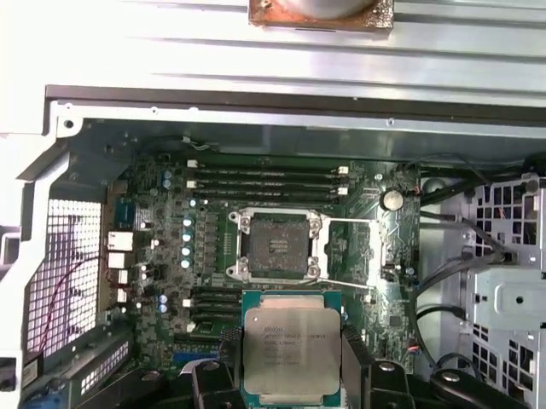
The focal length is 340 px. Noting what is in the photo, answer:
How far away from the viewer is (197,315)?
1.106 feet

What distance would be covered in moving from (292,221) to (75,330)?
0.692 feet

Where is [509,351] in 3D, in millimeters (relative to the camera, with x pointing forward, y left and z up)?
(296, -211, -127)

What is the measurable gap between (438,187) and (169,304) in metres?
0.308

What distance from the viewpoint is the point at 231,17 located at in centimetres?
19.3

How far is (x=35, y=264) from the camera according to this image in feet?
0.664

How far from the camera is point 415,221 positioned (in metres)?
0.347

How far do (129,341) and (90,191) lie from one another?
15.3 cm

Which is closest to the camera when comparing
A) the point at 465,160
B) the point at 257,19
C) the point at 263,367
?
the point at 263,367

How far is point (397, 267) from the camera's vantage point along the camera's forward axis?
1.097 feet

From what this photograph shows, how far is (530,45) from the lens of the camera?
0.195m

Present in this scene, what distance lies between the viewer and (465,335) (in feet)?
1.162

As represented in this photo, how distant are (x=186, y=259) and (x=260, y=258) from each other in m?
0.075

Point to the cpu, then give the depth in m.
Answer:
(291, 349), 0.151 m

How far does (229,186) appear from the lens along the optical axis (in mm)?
343

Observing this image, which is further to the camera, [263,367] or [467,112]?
[467,112]

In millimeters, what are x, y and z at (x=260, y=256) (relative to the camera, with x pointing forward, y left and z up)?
(341, 11, -48)
